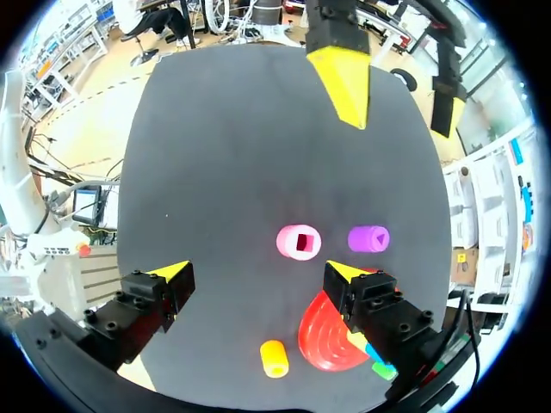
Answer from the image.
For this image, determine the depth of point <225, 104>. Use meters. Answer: From where the picture was taken, point <225, 104> is about 0.256 meters away.
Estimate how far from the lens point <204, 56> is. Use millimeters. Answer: The depth of point <204, 56> is 279 millimeters.
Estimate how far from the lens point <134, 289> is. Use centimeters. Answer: Looking through the camera, point <134, 289> is about 6.1 centimeters away.
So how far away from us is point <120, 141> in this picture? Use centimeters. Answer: Point <120, 141> is at a depth of 97.9 centimeters.
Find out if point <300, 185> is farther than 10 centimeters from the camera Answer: Yes
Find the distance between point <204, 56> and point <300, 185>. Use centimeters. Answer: Point <204, 56> and point <300, 185> sit about 33.8 centimeters from each other.
